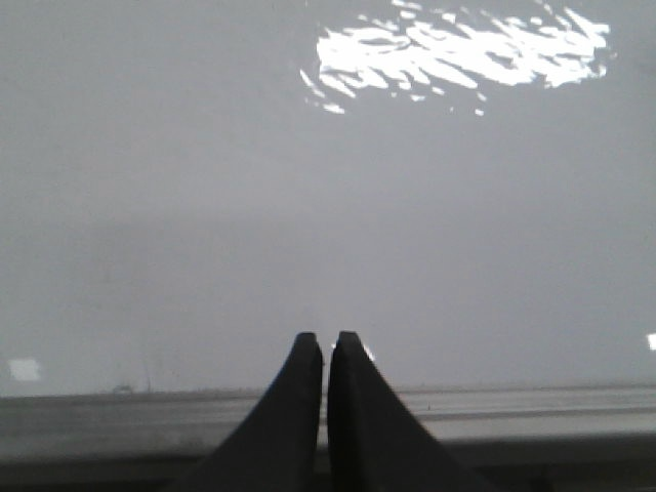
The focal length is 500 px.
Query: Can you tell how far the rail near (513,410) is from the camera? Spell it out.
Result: One hundred seventy millimetres
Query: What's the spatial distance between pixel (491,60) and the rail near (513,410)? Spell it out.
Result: One hundred twenty-three millimetres
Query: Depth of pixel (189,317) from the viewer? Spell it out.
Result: One hundred sixty-seven millimetres
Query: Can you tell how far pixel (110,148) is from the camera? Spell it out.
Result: One hundred seventy-one millimetres
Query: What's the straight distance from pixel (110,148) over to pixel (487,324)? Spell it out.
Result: One hundred forty-one millimetres
